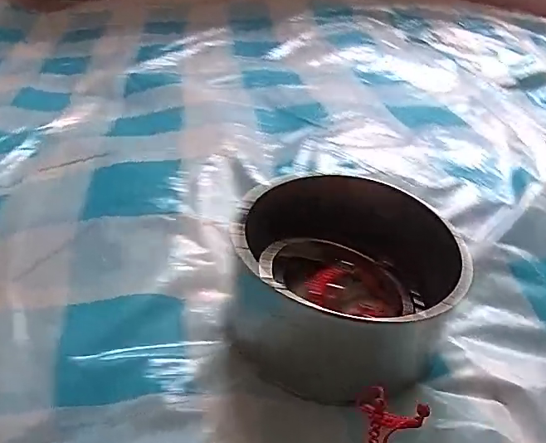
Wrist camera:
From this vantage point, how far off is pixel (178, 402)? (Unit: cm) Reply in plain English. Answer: The camera sees pixel (178, 402) at a depth of 17.8 cm.
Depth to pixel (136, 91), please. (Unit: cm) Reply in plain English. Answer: In this image, the depth of pixel (136, 91) is roughly 44.9 cm.
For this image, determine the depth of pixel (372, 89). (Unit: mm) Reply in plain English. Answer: From where the picture was taken, pixel (372, 89) is about 468 mm away.
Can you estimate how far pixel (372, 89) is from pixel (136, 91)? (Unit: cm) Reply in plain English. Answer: In the real scene, pixel (136, 91) and pixel (372, 89) are separated by 21.5 cm, point to point.
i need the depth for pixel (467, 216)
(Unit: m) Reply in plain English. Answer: The camera sees pixel (467, 216) at a depth of 0.285 m.
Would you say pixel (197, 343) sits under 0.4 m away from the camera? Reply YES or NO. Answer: YES
